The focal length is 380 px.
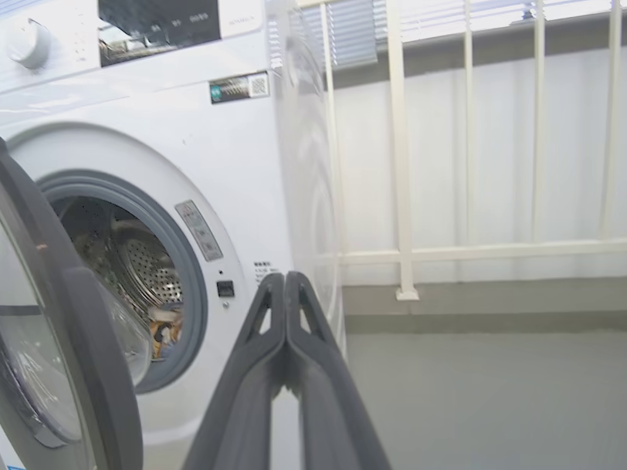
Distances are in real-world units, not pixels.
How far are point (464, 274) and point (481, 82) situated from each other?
586 mm

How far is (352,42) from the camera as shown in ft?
3.460

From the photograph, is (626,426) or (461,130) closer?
(626,426)

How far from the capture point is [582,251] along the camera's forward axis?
1.123 m

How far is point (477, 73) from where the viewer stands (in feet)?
3.531

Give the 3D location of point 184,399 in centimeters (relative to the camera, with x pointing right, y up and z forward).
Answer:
(-18.1, -23.1, 51.9)

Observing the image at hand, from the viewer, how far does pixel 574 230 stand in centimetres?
116.0

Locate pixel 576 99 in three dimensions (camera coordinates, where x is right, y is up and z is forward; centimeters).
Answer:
(71.4, 36.9, 107.5)

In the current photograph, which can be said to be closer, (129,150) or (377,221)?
(129,150)

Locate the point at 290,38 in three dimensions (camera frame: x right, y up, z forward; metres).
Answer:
(-0.029, 0.253, 0.477)

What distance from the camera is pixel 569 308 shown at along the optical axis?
3.709ft

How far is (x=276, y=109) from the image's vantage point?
1.295ft

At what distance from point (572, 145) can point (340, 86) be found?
66.4 centimetres

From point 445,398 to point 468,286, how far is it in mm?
475

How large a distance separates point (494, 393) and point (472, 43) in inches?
35.32

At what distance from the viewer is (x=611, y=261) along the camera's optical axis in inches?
48.59

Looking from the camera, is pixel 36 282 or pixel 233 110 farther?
pixel 233 110

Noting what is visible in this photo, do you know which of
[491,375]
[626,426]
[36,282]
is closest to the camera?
[36,282]

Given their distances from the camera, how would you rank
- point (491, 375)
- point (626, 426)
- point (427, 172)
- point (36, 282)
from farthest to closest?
1. point (427, 172)
2. point (491, 375)
3. point (626, 426)
4. point (36, 282)

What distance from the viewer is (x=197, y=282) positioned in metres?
0.464

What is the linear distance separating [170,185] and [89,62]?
172mm

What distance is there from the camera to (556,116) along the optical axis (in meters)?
1.089

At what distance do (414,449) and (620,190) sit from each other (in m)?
0.926
